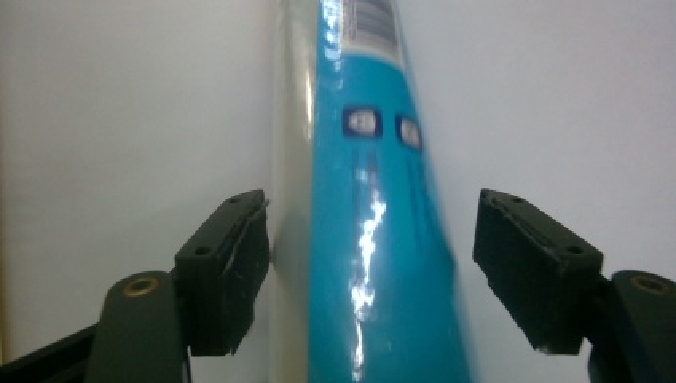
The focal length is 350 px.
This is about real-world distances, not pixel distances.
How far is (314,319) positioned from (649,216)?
0.18 metres

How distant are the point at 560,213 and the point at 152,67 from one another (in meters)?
0.21

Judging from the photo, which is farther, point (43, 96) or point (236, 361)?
point (43, 96)

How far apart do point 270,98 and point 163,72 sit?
0.183ft

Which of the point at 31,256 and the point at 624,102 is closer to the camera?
the point at 31,256

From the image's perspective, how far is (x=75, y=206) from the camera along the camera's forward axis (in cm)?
13.7

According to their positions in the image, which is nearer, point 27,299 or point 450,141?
point 27,299

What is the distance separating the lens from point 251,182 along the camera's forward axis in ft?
0.49

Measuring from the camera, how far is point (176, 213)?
0.14 meters

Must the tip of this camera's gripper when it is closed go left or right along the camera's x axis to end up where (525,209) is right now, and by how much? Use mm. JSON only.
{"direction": "right", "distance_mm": 33}

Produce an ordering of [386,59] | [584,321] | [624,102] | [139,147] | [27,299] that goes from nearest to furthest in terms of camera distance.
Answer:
[584,321], [386,59], [27,299], [139,147], [624,102]

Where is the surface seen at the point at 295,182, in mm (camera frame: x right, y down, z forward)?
(-10, -2, 83)

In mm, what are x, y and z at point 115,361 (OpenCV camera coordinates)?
(-31, 24, 48)

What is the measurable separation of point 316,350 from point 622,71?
0.25 metres

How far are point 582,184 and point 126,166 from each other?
0.21m

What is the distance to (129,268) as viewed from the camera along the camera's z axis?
129mm

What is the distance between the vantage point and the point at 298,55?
9.6 cm

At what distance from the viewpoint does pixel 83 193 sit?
0.460 feet

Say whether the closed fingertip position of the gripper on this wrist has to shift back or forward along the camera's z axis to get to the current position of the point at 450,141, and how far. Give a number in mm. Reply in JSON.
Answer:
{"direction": "forward", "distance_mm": 58}

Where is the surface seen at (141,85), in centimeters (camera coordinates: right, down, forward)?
(-9.6, -5.2, 16.8)

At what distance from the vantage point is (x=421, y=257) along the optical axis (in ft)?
0.25

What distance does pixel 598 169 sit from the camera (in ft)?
0.56

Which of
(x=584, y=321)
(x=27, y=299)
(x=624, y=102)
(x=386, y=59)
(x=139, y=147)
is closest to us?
(x=584, y=321)

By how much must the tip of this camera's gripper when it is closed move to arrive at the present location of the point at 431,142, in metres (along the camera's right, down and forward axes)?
(0.036, -0.030, 0.056)

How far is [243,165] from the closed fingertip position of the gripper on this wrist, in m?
0.07

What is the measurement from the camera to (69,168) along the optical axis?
14.5 centimetres

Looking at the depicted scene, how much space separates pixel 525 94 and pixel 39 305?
0.24 m
